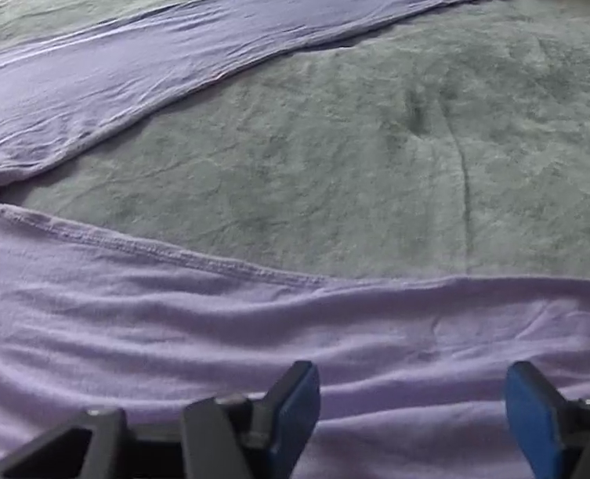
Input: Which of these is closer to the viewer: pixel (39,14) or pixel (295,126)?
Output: pixel (295,126)
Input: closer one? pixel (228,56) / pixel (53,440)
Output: pixel (53,440)
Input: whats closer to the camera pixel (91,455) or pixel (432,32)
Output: pixel (91,455)
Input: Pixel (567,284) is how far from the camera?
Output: 215 mm
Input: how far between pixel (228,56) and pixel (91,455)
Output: 328 mm
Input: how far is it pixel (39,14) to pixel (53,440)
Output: 496 mm
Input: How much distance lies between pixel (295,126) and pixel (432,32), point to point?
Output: 156 mm
